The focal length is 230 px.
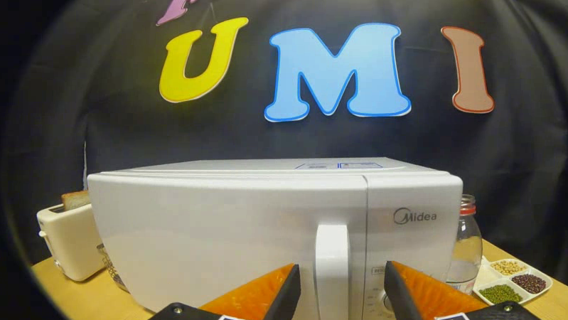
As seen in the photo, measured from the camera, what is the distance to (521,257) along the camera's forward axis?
35.3 centimetres

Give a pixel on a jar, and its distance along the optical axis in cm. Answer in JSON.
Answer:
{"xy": [467, 242], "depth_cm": 14.9}

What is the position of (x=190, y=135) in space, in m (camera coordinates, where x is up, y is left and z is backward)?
(0.077, 0.256, -0.596)

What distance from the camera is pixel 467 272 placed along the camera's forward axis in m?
0.143

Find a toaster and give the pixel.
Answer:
[69,239]

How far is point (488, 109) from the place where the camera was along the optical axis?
392mm

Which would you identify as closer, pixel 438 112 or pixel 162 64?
pixel 438 112

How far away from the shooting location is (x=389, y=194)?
13.0 cm

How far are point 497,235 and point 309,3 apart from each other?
91.3 centimetres

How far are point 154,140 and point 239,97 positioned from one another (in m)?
0.313

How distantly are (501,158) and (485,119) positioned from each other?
0.403ft

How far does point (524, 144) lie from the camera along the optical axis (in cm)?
35.9

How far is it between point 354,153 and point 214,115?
36.4 centimetres

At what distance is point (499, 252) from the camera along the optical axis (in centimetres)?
29.7

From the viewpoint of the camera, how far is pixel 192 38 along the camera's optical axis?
2.023 feet

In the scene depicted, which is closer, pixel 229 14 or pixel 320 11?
pixel 320 11

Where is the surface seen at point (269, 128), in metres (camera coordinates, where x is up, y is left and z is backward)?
(0.083, 0.036, -0.534)

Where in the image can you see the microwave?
(253,242)

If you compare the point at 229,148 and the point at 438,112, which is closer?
the point at 438,112

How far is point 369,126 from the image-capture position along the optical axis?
0.471 m
